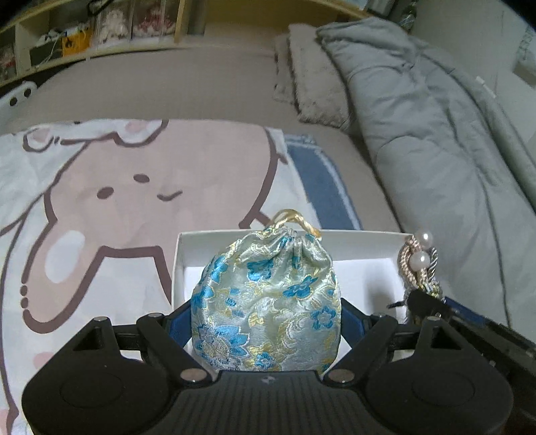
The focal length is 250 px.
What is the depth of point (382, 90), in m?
0.40
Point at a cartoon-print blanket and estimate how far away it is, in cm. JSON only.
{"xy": [97, 200], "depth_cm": 24.9}
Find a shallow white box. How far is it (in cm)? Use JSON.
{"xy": [363, 257], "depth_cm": 28.9}
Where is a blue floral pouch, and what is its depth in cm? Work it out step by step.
Pixel: (267, 298)
Opposite edges: (195, 288), (339, 292)
Size in pixels = sqrt((339 - 195)^2 + (292 - 288)^2) = 144 px
Actual size ≈ 7.2 cm
Distance from the camera = focal length * actual size / size in pixels = 250 * 7.2 / 144 = 12.5 cm
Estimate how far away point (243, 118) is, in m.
0.46
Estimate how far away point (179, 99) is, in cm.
44.1
